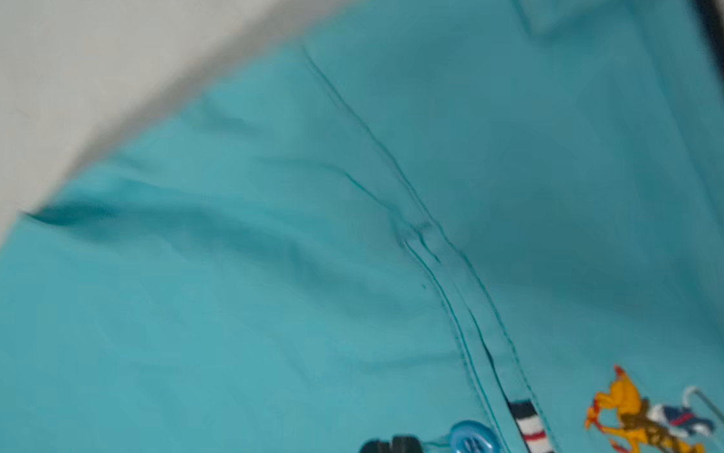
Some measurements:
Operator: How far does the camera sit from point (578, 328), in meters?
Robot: Estimated at 0.12 meters.
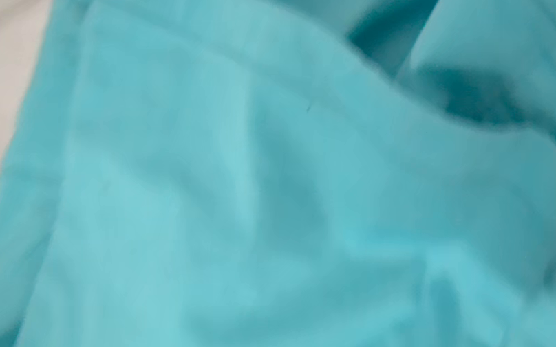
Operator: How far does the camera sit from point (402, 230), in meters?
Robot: Estimated at 0.15 meters.
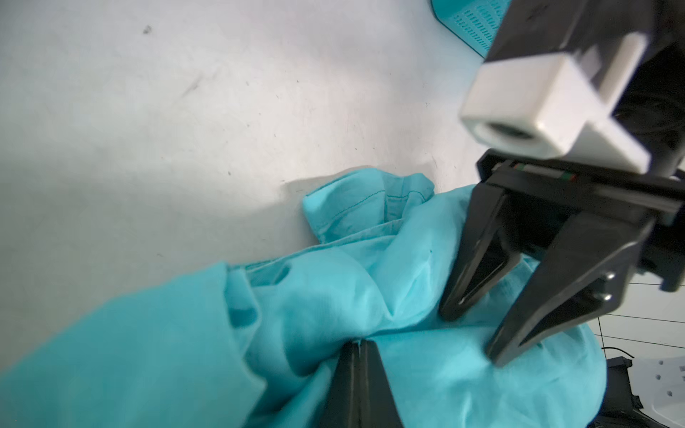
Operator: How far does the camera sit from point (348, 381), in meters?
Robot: Estimated at 0.07 meters.
